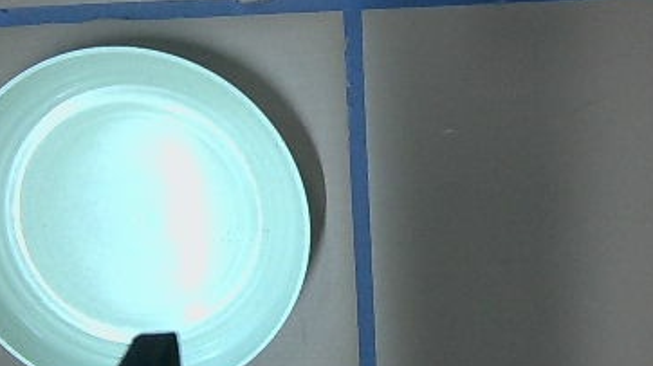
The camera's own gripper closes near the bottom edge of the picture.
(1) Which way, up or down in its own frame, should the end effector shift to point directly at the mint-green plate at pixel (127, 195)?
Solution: down
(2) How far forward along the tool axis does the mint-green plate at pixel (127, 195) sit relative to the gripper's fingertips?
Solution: roughly 306 millimeters
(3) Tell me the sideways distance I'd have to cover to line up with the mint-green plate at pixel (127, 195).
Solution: left 155 millimeters
